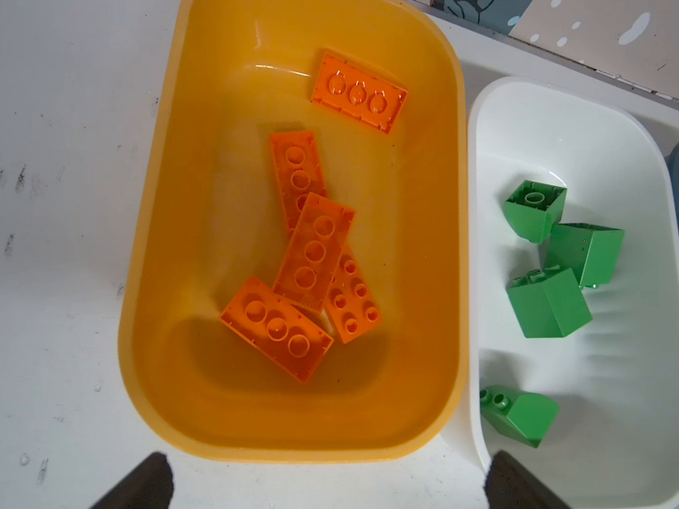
Q: The yellow tub near x=210, y=392 is the destination. Which way should the small orange lego near x=320, y=234 be pushed: left or right?
A: left
Q: Is the orange brick near x=258, y=316 too wide to grasp if the fingers open to 0.62 in?
A: Yes.
Q: Compared to the small orange lego near x=320, y=234, is the yellow tub near x=210, y=392 down or up on screen?
A: down
Q: Is the small orange lego near x=320, y=234 under 2 in across?
A: Yes.
